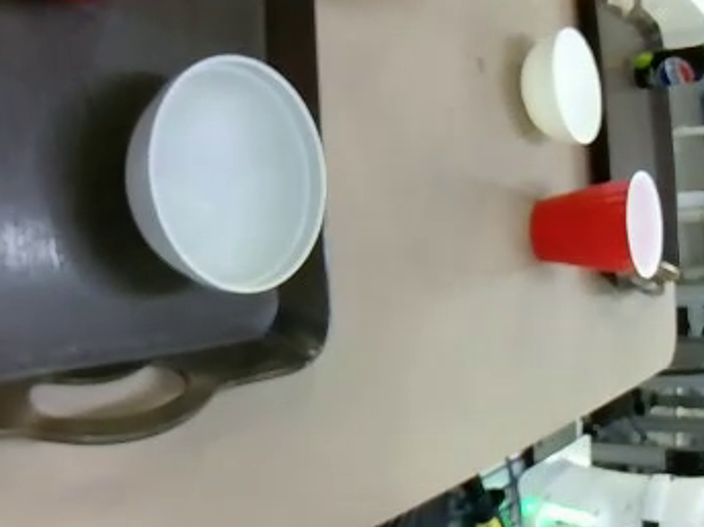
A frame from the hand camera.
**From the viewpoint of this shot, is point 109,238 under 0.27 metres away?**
No.

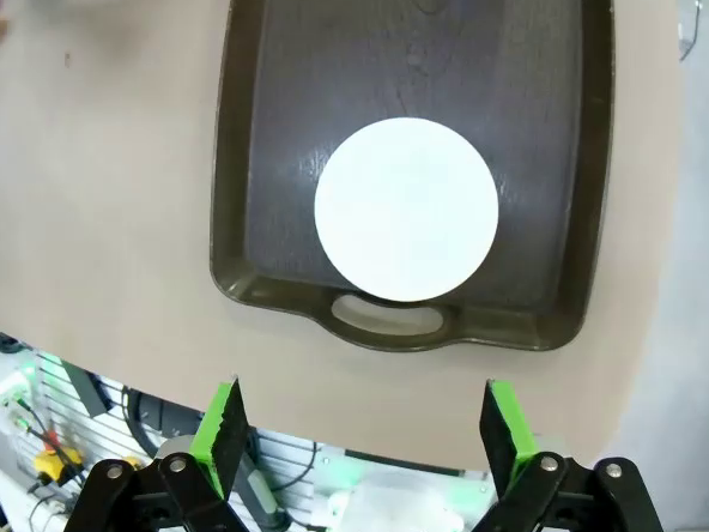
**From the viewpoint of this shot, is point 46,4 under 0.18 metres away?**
No.

